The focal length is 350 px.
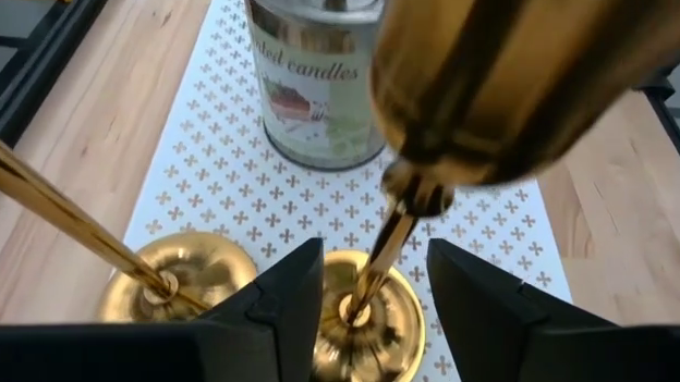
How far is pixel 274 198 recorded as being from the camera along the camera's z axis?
7.29 inches

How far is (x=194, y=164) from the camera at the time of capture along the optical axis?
0.192 metres

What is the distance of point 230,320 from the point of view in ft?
0.197

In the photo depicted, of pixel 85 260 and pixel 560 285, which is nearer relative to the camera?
pixel 560 285

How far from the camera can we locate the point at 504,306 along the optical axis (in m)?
0.063

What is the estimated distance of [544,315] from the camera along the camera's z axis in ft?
0.195

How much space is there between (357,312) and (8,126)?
407 millimetres

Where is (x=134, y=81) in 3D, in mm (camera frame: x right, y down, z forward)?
(-234, -125, 405)

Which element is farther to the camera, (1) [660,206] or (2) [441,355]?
(1) [660,206]

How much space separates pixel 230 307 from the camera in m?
0.065

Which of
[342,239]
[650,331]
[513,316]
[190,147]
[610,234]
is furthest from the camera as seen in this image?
[610,234]

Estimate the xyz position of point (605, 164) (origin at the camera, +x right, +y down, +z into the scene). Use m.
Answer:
(0.304, -0.030, 0.395)

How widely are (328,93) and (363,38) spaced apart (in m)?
0.028

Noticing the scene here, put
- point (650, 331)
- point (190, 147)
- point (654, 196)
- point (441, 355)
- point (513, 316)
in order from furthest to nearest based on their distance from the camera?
point (654, 196) → point (190, 147) → point (441, 355) → point (513, 316) → point (650, 331)

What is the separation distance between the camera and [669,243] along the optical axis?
348 millimetres

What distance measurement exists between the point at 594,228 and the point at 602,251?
1.02 inches

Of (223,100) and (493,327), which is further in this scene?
(223,100)

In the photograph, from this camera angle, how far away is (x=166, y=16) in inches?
18.41

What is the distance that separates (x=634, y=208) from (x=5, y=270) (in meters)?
0.592

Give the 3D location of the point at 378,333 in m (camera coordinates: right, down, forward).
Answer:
(0.016, 0.057, 0.140)

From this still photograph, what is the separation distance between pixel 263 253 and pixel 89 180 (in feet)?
0.863

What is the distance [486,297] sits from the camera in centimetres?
6.9

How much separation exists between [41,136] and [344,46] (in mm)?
377
